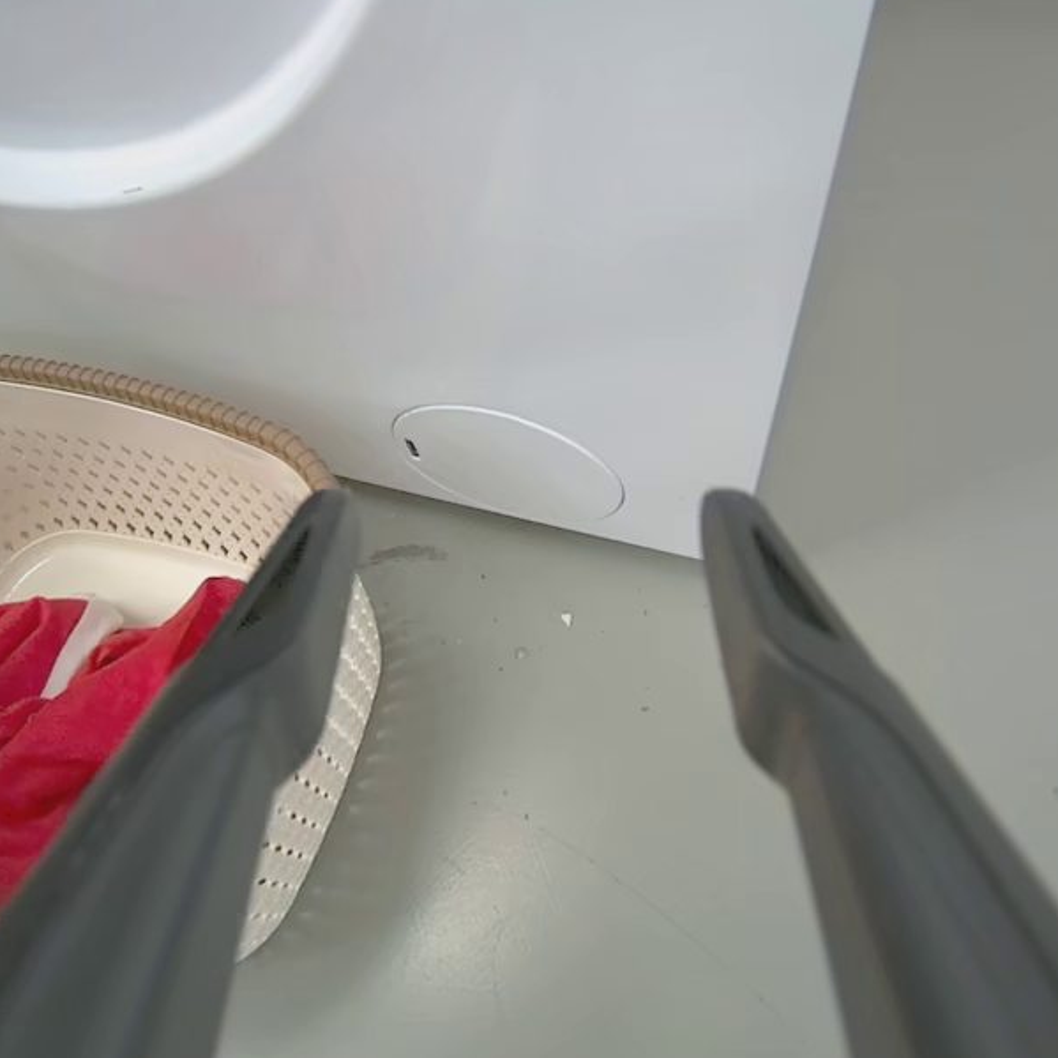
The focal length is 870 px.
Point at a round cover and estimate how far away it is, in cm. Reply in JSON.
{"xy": [506, 460], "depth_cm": 42.2}
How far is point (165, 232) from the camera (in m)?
0.341
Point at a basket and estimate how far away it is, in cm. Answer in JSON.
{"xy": [96, 493], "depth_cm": 50.7}
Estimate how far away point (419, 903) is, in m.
0.420
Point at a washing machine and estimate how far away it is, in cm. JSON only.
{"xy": [449, 156], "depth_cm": 25.8}
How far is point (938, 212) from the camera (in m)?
0.599
